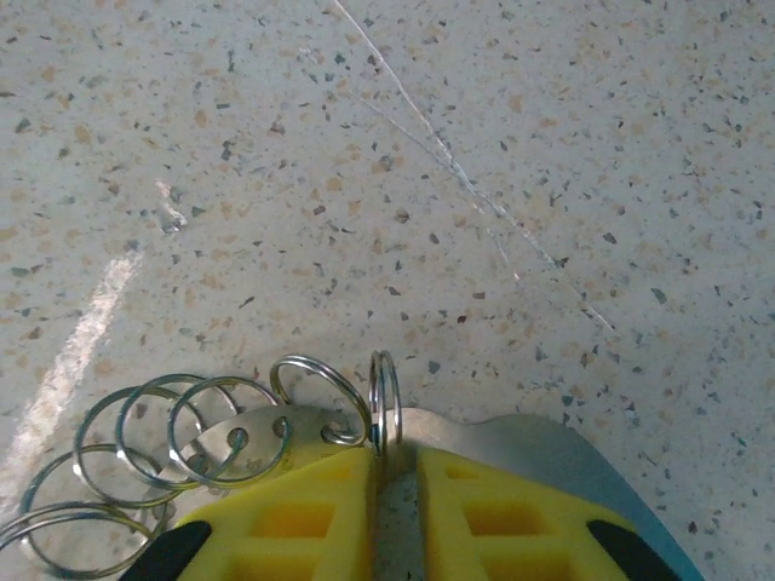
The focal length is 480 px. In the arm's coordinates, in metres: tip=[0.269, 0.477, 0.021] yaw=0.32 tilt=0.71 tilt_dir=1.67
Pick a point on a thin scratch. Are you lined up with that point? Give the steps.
Thin scratch: pixel (451, 160)
Spot straight below the gripper: (391, 467)
Error right in the picture: about 0.017 m
Error up in the picture: about 0.072 m
Picture right, in the arm's axes = (cos(yaw), sin(yaw)) = (cos(0.32), sin(0.32)) = (0.949, 0.315)
Picture up, in the arm's axes = (-sin(yaw), cos(yaw)) = (-0.315, 0.949)
Move = error right * picture right + error up * picture up = 0.017 * (0.949, 0.315) + 0.072 * (-0.315, 0.949) = (-0.007, 0.074) m
New position = tip + move = (0.269, 0.477) + (-0.007, 0.074) = (0.262, 0.551) m
Length of the move = sqrt((-0.007)^2 + 0.074^2) = 0.074 m
Lined up (within 0.02 m)? 0.074 >= 0.02, so no
